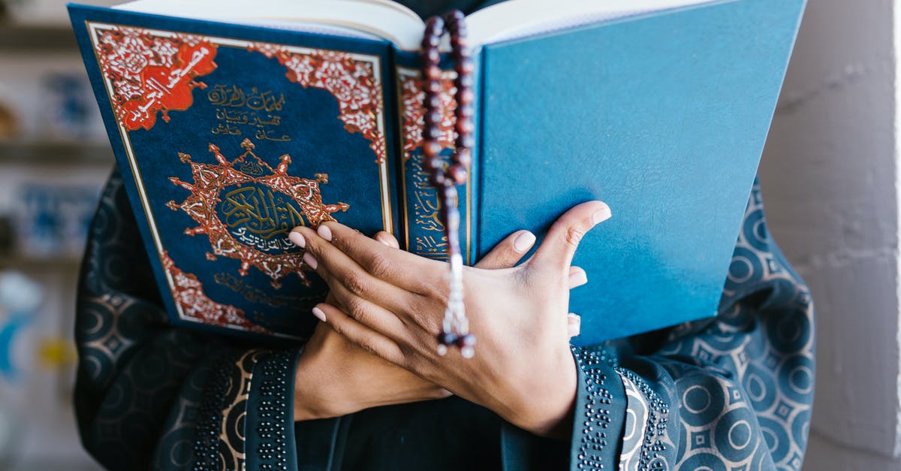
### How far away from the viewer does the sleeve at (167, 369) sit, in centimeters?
73.7

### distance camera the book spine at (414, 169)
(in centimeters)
57.3

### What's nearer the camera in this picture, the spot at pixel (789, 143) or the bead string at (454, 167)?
bead string at (454, 167)

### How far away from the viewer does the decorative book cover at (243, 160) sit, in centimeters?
59.7

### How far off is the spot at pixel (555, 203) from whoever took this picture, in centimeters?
60.3

